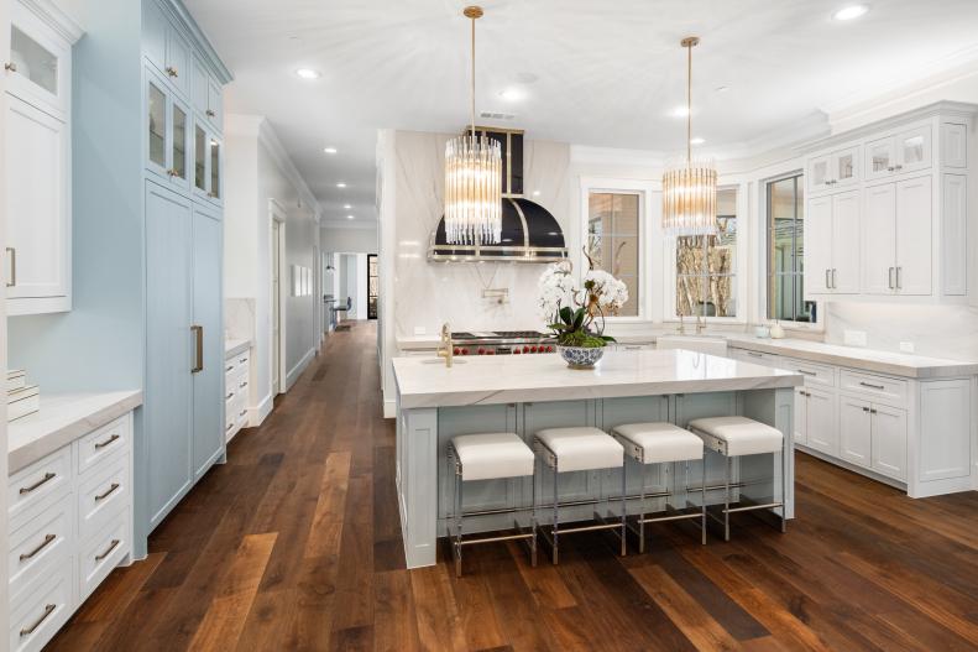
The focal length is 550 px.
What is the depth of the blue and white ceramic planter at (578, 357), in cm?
318.6
